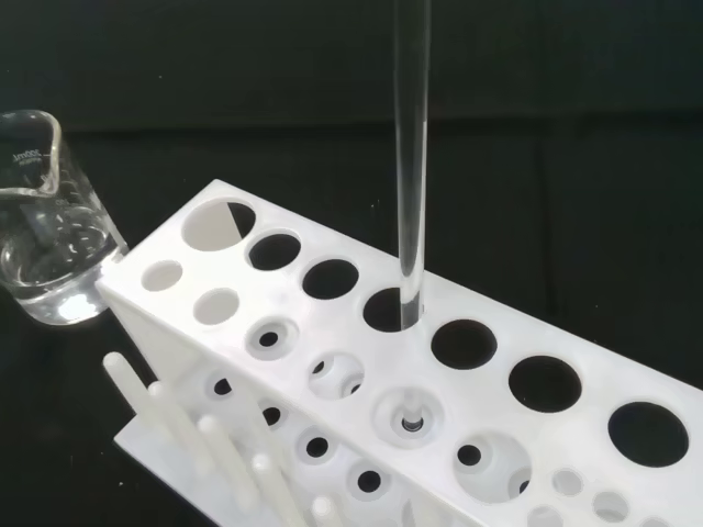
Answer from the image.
What's the distance to the white test tube rack at (461, 417) from the camera position?
Answer:
20.3 cm.
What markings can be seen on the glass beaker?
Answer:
It has faint white printed lettering and lines on its side.
dist the point at (476, 255) to the white test tube rack at (461, 417)?
Answer:
17.2 cm.
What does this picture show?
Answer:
A clear tube stands in a white plastic test tube rack, next to a glass beaker on a dark surface.
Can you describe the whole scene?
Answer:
A white plastic rack with rows of round holes and several upright pegs sits on a black surface. A long, clear tube goes into one of the holes in its back row. To the left is a glass beaker with some clear liquid in it, partly cut off by the edge of the photo.
If I'm looking through this camera, how far away is the point at (125, 309)?
Answer:
26.6 cm.
